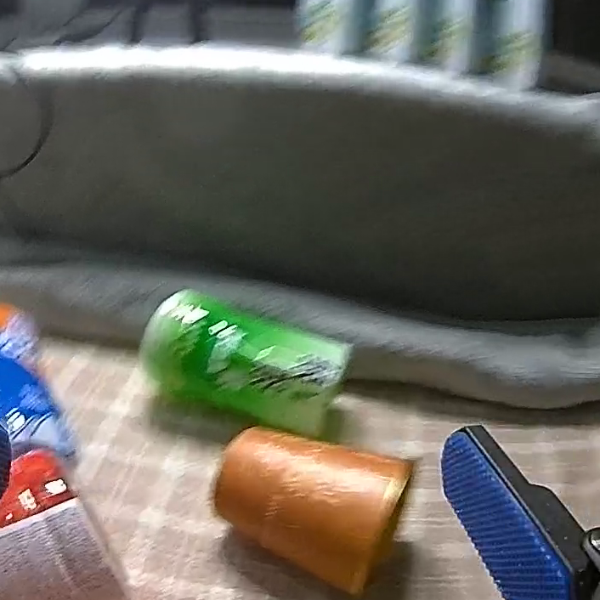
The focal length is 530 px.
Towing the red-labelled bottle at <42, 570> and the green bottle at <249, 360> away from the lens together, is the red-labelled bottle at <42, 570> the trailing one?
Yes.
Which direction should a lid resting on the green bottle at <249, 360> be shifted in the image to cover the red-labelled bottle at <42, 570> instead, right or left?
Left.
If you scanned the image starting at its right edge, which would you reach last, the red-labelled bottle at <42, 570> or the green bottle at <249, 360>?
The red-labelled bottle.
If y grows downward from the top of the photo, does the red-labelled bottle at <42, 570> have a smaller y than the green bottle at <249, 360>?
No.
